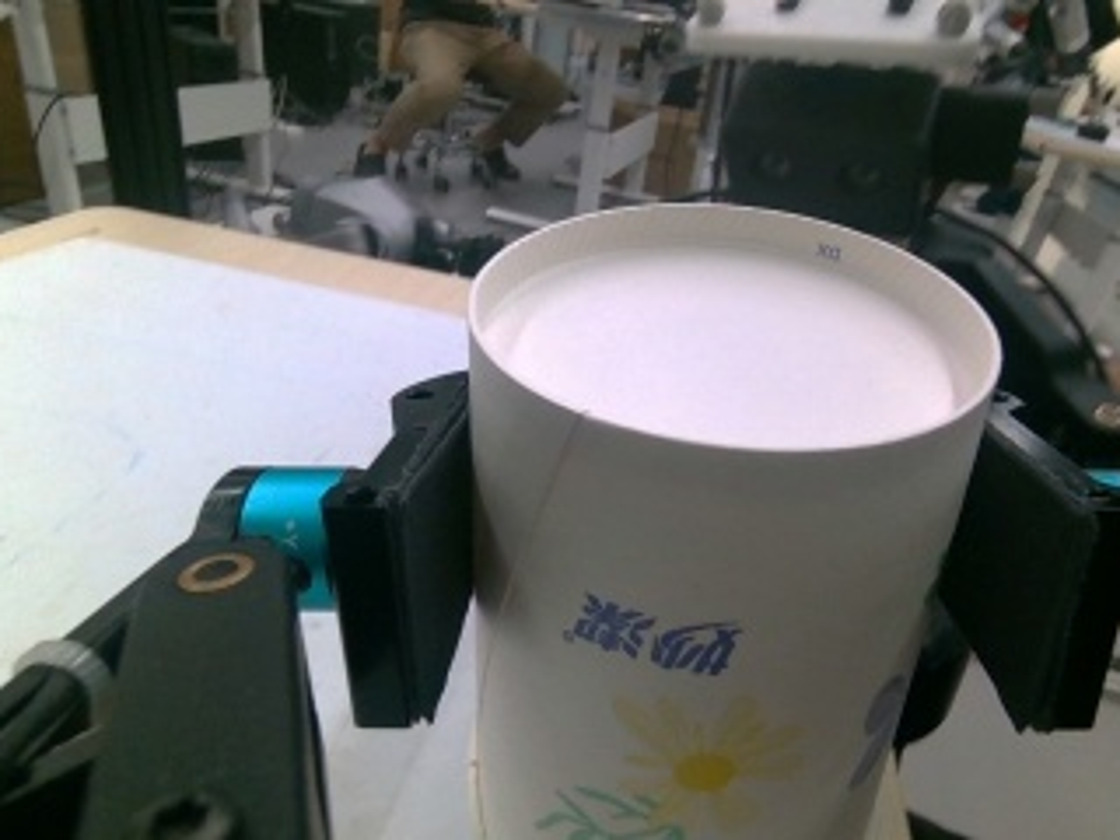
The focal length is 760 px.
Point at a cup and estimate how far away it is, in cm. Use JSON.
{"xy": [736, 369], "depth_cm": 7.6}
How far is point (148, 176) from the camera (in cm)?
118.1
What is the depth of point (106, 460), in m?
0.315
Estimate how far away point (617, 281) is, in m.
0.090
